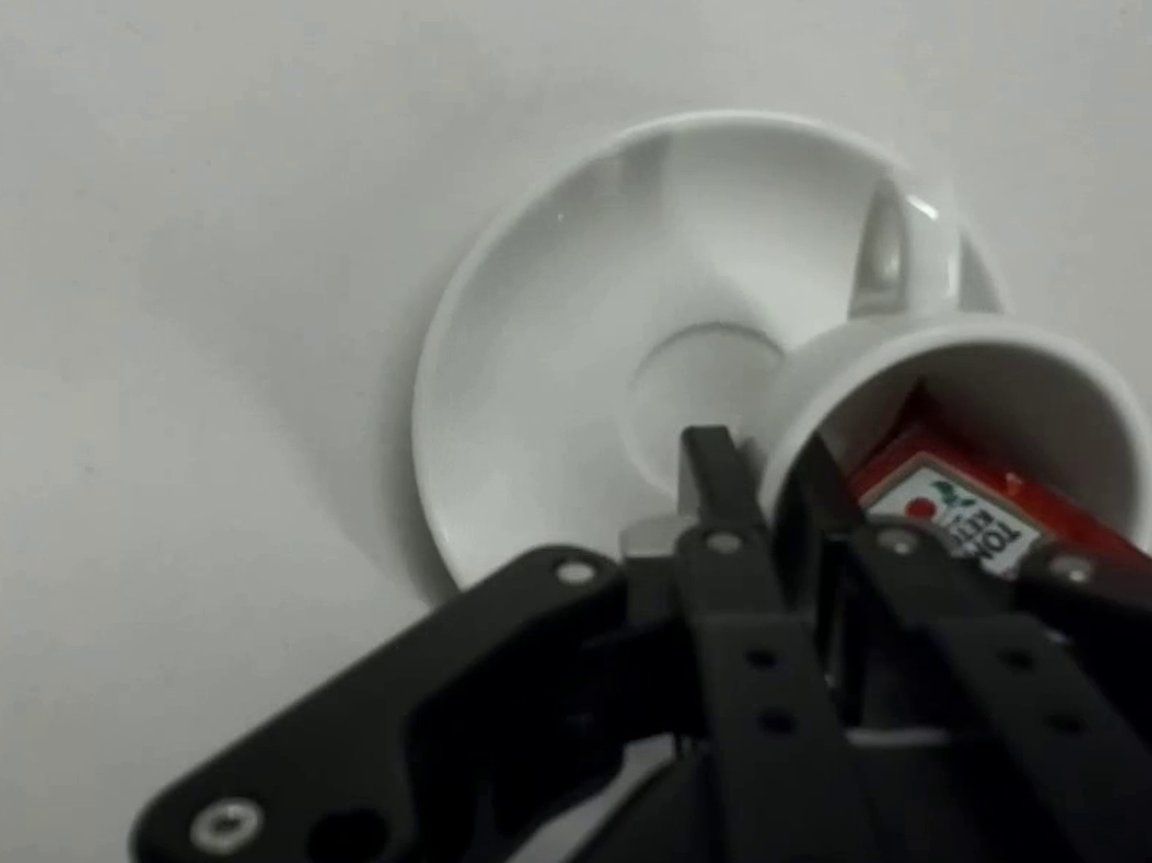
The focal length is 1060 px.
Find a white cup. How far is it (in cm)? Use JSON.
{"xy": [1029, 391], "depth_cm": 17.7}
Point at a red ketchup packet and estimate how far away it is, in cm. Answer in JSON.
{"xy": [934, 482], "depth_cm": 17.4}
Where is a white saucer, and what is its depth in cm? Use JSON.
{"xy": [638, 289], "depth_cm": 20.8}
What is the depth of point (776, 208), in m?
0.21
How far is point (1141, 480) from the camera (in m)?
0.17
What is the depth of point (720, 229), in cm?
20.9
